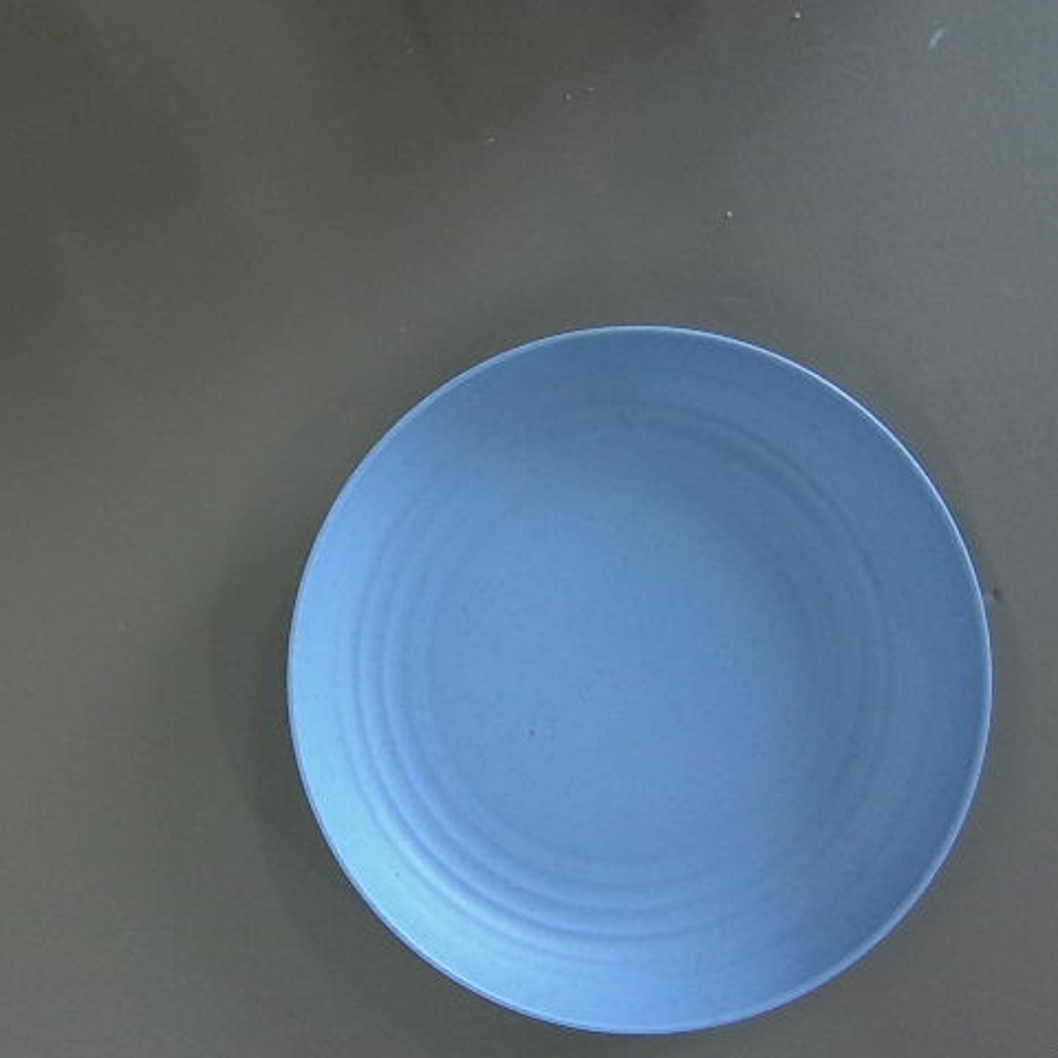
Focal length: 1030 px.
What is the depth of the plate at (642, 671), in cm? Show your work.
Real size ≈ 22.8 cm
Opposite edges: (289, 681), (988, 681)
Apparent size = 988 - 289 = 699 px
Distance from the camera = focal length * real size / apparent size = 1030 * 22.8 / 699 = 33.6 cm
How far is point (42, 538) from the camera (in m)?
0.35
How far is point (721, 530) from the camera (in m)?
0.35
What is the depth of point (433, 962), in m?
0.33
